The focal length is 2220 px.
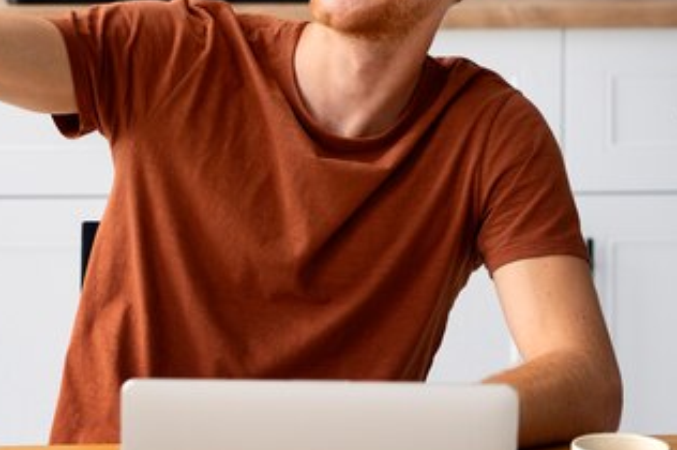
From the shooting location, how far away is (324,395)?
54.0 inches

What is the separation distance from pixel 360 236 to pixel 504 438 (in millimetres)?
716

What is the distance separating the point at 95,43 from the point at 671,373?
5.00 ft

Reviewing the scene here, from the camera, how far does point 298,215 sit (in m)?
2.08

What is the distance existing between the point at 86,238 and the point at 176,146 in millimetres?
153

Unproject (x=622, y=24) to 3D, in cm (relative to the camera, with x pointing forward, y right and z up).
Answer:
(327, 42, 30)

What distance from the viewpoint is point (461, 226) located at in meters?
2.09

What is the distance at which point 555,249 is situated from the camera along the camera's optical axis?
204 centimetres

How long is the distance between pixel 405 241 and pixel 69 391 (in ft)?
1.16

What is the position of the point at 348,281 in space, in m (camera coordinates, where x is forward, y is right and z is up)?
(2.08, 0.01, -0.05)

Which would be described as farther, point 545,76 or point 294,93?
point 545,76

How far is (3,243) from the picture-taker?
3244 mm

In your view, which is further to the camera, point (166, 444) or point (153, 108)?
point (153, 108)

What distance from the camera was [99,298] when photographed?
213 cm

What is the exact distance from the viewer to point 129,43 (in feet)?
7.01

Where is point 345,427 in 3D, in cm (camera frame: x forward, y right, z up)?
(137, 0, -12)

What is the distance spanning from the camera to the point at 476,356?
3353 mm

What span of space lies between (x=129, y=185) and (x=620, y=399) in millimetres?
526

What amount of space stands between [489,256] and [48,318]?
4.40 ft

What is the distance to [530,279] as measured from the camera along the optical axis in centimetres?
202

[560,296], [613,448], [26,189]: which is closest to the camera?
[613,448]

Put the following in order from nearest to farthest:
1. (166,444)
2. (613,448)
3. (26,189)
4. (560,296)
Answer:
1. (166,444)
2. (613,448)
3. (560,296)
4. (26,189)

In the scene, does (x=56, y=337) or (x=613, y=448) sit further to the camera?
(x=56, y=337)
